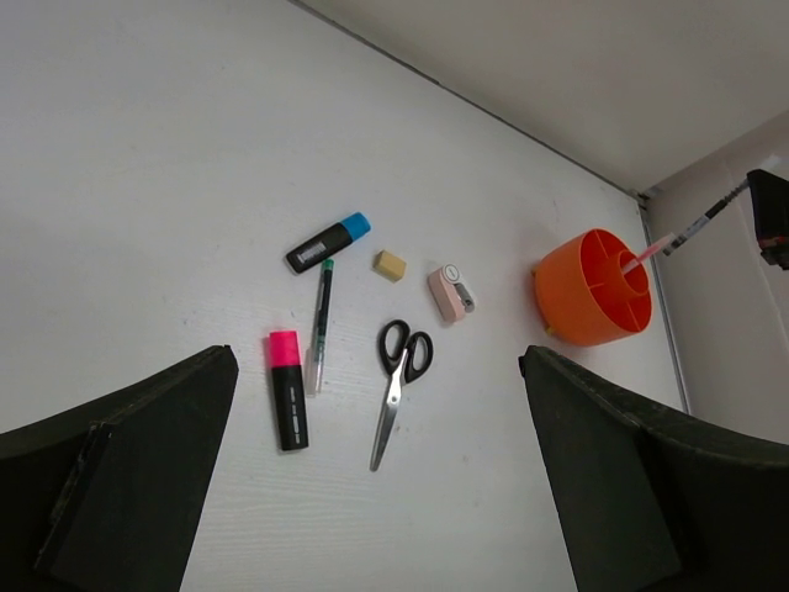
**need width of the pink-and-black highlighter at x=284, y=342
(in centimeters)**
Maybe 2.6 centimeters.

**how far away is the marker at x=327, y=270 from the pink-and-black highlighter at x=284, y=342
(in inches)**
Looks like 3.9 inches.

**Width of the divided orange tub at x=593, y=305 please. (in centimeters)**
Approximately 14.4 centimeters.

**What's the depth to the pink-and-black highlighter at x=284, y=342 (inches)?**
The pink-and-black highlighter at x=284, y=342 sits about 16.9 inches away.

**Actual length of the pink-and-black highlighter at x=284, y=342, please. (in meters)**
I make the pink-and-black highlighter at x=284, y=342 about 0.104 meters.

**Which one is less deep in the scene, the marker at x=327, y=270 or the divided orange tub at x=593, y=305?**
The marker sits closer.

